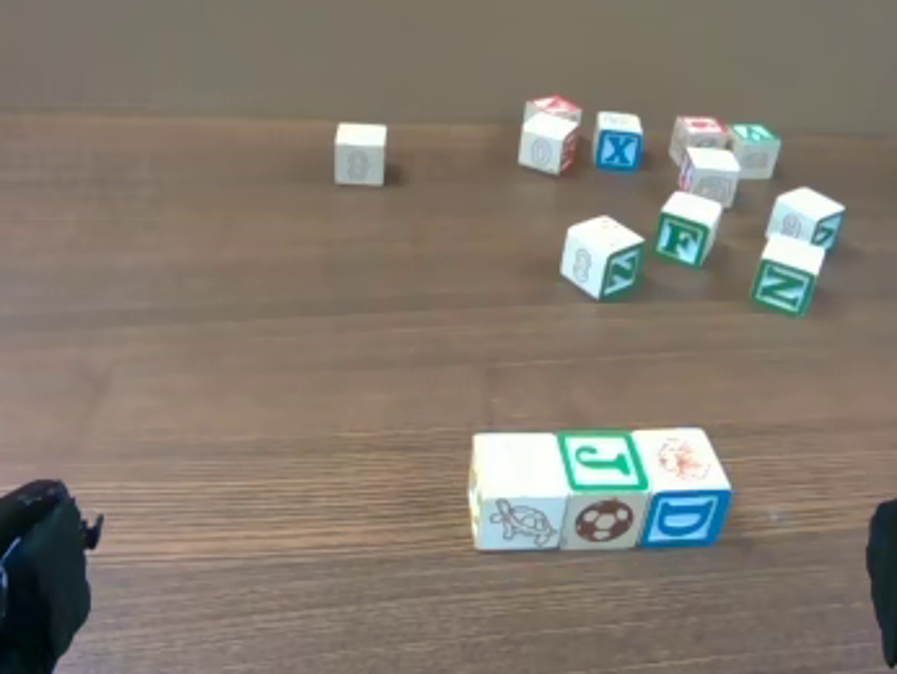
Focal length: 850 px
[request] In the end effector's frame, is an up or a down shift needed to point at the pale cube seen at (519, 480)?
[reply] Go down.
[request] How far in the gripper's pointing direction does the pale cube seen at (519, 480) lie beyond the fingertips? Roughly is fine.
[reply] Roughly 16 centimeters ahead of the tips.
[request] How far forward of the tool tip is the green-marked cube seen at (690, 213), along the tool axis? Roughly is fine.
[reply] Close to 37 centimeters.
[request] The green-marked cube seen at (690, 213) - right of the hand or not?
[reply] yep
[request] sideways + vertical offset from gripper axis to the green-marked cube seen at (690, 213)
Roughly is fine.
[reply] You'd move 11 centimeters right and 13 centimeters down.
